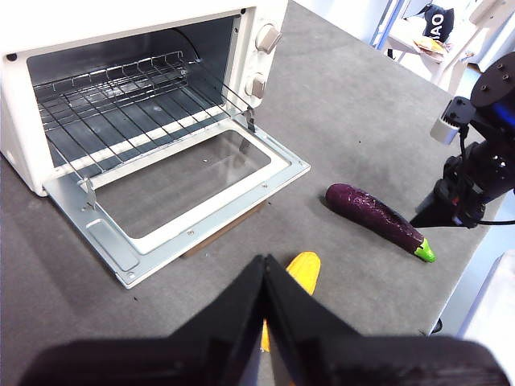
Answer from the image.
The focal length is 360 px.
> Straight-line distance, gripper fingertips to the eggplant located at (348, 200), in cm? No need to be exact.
40 cm
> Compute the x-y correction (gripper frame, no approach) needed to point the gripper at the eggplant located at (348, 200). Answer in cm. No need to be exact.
right: 12 cm / down: 12 cm
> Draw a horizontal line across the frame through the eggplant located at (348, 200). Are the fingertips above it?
no
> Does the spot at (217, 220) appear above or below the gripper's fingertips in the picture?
above
